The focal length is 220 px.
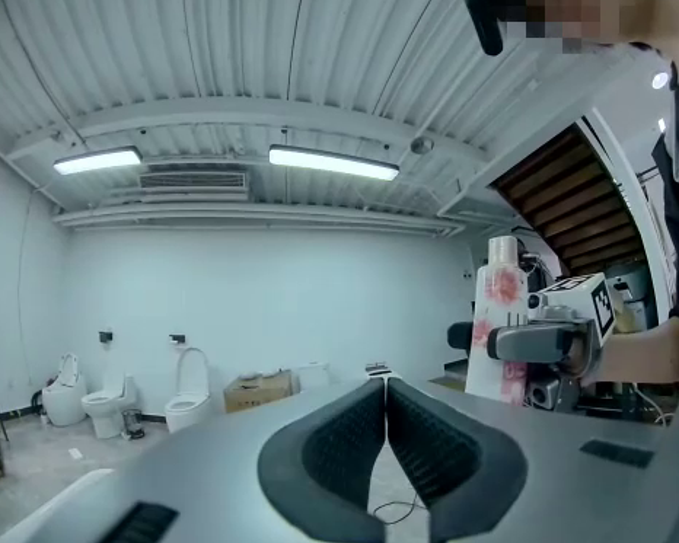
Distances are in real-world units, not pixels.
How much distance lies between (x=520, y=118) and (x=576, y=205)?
5.036ft

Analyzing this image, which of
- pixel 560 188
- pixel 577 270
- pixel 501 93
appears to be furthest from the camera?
pixel 577 270

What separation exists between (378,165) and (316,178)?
1101 mm

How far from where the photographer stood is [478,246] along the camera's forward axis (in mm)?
3990

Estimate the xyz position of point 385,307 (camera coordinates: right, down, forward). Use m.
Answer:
(0.703, 0.573, 3.332)

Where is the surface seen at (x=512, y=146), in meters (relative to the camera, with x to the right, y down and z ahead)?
(1.819, -1.381, 1.720)

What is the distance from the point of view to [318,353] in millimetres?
3008

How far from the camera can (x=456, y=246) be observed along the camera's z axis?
3888mm

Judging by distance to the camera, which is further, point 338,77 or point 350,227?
point 350,227

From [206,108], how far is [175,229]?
2.130 meters

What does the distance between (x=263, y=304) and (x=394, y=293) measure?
197.2cm

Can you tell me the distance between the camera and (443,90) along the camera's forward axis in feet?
4.917

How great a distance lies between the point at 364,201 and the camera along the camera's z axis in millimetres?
3188

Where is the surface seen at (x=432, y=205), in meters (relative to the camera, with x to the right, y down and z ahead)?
(1.567, -1.139, 3.451)

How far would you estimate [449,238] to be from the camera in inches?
153.61

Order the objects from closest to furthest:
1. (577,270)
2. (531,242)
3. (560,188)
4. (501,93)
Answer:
(501,93) → (560,188) → (577,270) → (531,242)

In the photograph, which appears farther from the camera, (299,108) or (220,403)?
(220,403)

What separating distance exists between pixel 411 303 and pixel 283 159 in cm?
276.6

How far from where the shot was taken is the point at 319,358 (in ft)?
9.812

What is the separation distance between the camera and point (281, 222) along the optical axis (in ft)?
10.781

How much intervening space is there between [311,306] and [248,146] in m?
2.184

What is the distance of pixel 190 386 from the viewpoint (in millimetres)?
2351

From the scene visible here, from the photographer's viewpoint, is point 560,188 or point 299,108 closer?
point 299,108
